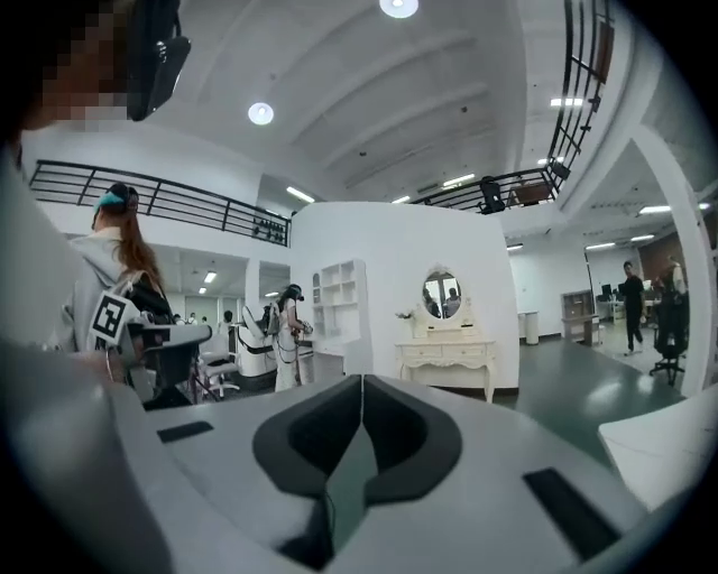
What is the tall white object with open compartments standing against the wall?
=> It is a white shelving unit.
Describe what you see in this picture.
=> A wide fisheye view from a gripper shows a large white indoor space with people working, furniture along a white partition wall, and a railed upper level.
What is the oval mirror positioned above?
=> A white table with drawers
How far off is the spot at pixel 279,333 from whoever took this picture in m?
=> 1.89
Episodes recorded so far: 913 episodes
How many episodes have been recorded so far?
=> 913 episodes
